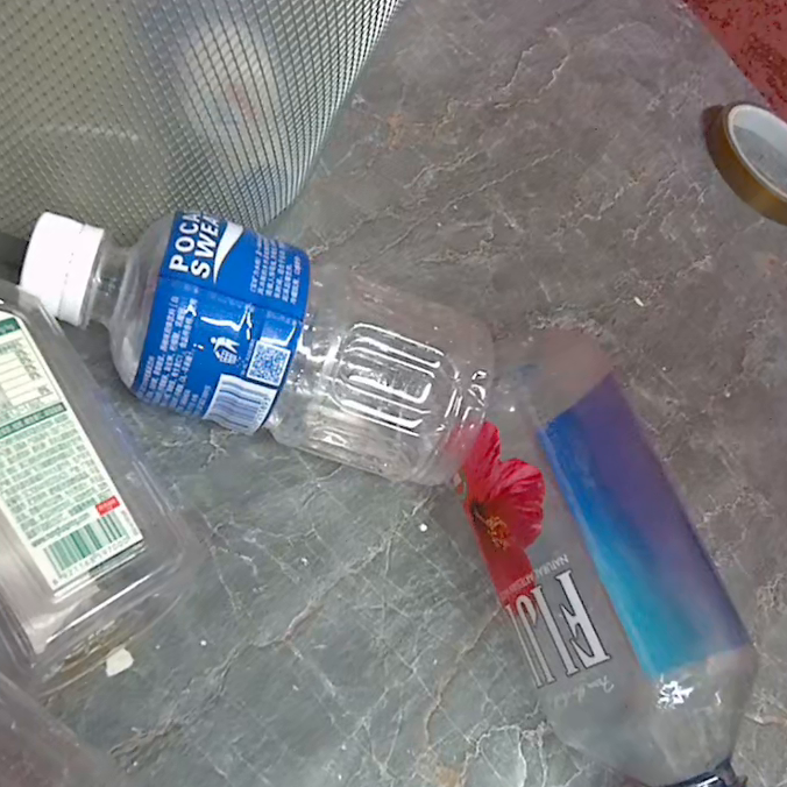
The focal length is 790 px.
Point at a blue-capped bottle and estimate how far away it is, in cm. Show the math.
Location: (600, 564)
Edges: (524, 656), (711, 564)
Size in the image = sqrt((711 - 524)^2 + (656 - 564)^2) = 208 px
True size: about 6.9 cm
Depth = focal length * true size / size in the image = 790 * 6.9 / 208 = 26.2 cm
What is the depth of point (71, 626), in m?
0.191
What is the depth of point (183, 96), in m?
0.233
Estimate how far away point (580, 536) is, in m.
0.264
